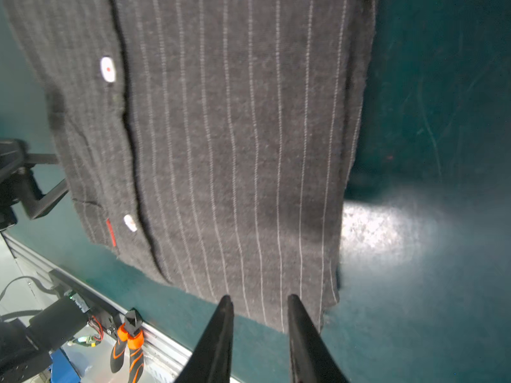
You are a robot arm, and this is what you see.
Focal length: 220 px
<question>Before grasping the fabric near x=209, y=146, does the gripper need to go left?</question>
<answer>Yes.</answer>
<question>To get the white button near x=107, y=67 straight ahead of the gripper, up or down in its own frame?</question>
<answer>up</answer>
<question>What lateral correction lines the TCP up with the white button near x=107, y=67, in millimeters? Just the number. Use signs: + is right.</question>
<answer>-78</answer>
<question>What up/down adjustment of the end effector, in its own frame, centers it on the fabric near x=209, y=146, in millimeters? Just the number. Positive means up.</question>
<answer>54</answer>
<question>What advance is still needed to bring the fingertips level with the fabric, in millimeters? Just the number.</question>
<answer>48</answer>
